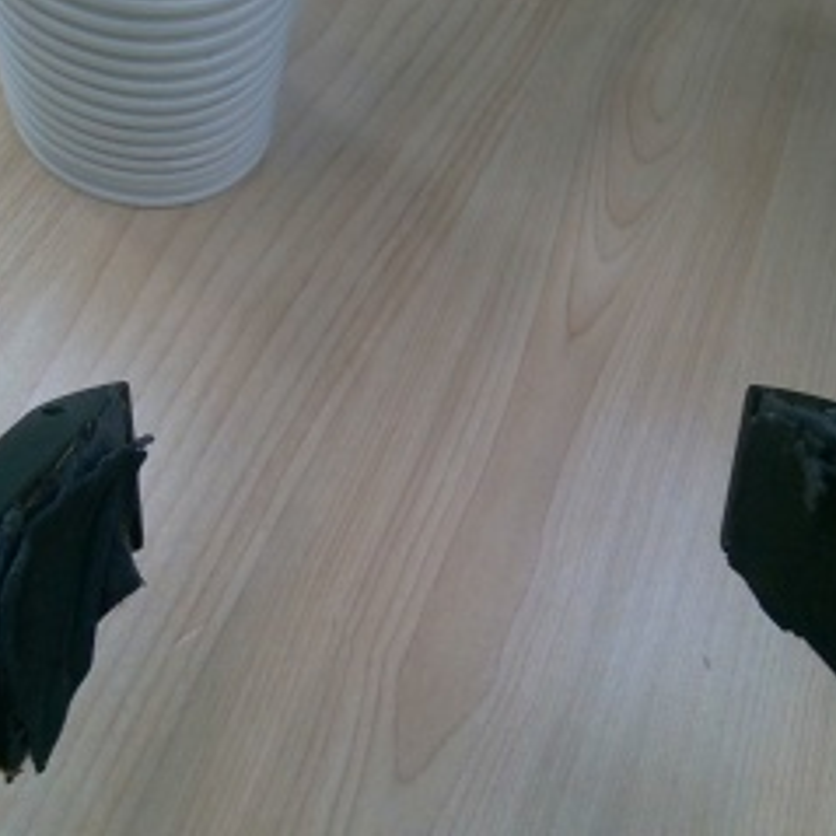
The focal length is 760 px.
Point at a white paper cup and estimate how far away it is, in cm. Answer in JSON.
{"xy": [141, 75], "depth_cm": 16.3}
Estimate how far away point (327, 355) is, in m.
0.201
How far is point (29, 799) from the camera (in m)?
0.152
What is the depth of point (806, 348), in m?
0.237
